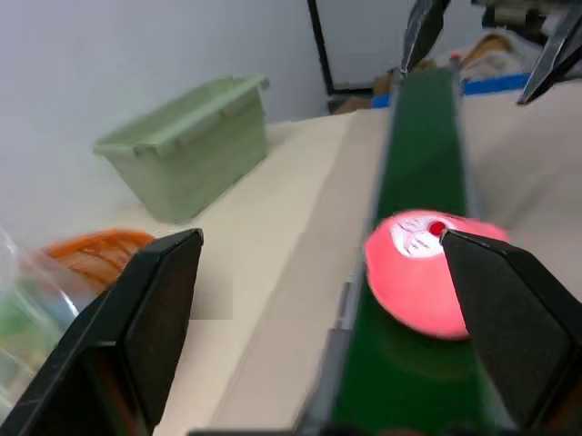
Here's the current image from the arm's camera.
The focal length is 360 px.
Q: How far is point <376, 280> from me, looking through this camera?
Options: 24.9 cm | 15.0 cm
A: 24.9 cm
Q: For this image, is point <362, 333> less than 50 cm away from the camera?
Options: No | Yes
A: Yes
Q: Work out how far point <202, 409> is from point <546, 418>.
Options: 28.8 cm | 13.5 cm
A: 28.8 cm
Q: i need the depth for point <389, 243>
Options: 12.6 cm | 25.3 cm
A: 25.3 cm
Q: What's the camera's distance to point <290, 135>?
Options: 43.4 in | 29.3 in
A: 29.3 in
